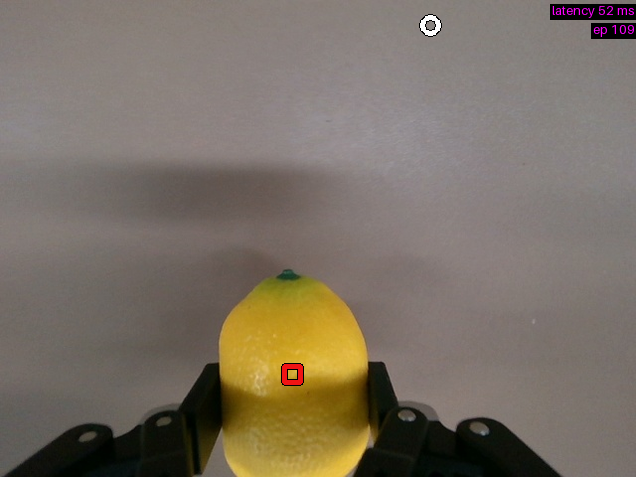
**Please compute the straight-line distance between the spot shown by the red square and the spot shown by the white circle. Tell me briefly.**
Estimated: 18.8 centimeters.

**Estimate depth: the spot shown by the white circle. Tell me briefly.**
That's 20.2 centimeters.

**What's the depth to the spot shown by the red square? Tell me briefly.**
That's 13.0 centimeters.

